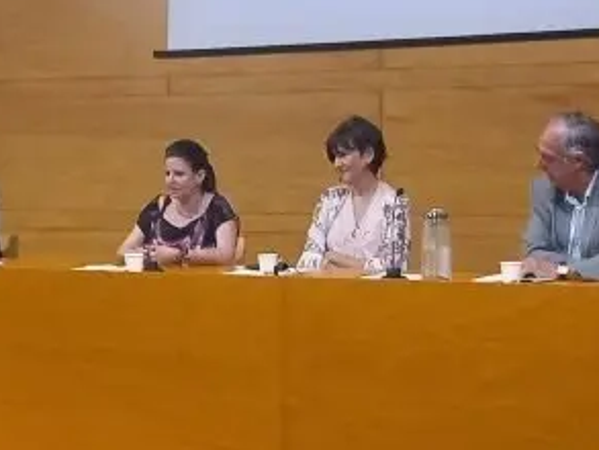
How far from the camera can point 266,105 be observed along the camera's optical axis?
8.39 m

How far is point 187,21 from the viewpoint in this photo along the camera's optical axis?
28.1 ft

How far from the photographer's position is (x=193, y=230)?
6.17 metres

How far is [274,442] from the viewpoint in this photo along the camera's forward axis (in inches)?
216

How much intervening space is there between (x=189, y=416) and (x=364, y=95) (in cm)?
282

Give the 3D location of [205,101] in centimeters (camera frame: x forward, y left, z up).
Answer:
(856, 43, 56)

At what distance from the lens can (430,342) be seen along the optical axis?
522cm

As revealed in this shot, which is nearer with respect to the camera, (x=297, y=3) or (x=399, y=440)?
(x=399, y=440)

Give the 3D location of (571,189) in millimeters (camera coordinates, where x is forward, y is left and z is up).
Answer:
(5494, -774, 102)

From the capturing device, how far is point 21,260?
20.1 feet

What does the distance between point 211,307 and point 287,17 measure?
2.97 meters

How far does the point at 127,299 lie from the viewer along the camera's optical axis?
5668mm

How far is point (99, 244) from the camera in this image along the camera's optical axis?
29.0 feet

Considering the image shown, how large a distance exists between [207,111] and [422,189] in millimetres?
1147

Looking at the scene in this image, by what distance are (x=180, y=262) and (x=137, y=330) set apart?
1.30 feet

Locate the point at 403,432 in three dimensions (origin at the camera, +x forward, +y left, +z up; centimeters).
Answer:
(529, -29, -58)

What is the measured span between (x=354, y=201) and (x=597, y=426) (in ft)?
4.34

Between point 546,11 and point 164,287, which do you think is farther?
point 546,11

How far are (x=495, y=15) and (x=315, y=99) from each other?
2.96 ft

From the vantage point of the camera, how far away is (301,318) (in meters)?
5.42
